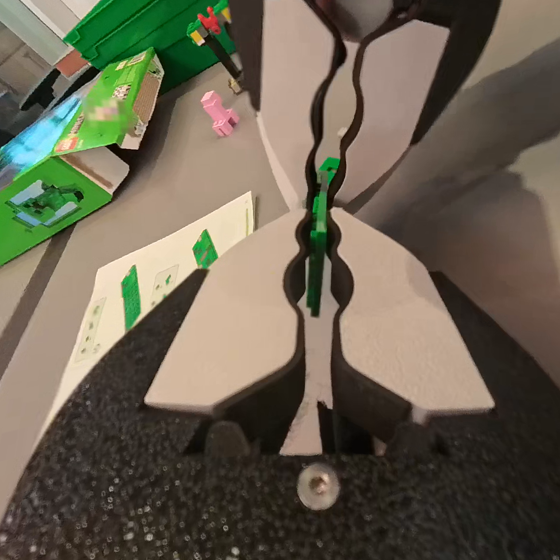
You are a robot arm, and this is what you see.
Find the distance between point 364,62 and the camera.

~11.7 centimetres.

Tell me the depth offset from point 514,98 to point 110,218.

~23.2 centimetres.

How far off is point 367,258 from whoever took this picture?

~9.8 centimetres.

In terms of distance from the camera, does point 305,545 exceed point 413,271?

No.

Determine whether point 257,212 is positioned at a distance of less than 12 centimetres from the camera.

No.

